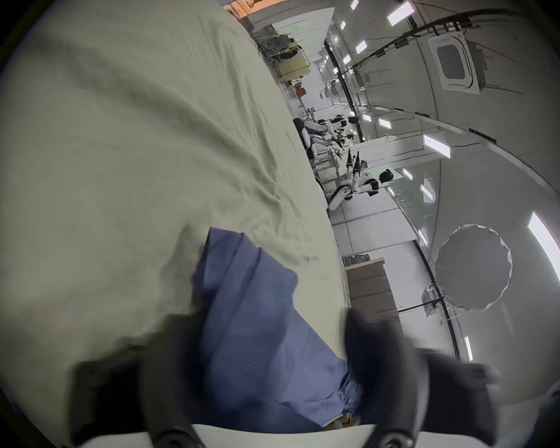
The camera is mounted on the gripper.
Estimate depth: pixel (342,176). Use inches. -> 142.3 inches.
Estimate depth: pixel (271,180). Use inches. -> 10.2 inches.
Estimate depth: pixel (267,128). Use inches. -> 13.5 inches.
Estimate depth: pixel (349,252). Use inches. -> 119.5 inches.
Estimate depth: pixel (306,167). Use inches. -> 29.6 inches.
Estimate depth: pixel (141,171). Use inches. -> 3.1 inches.
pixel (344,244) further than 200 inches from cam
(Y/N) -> N.
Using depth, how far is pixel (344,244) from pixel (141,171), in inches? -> 135.9 inches.
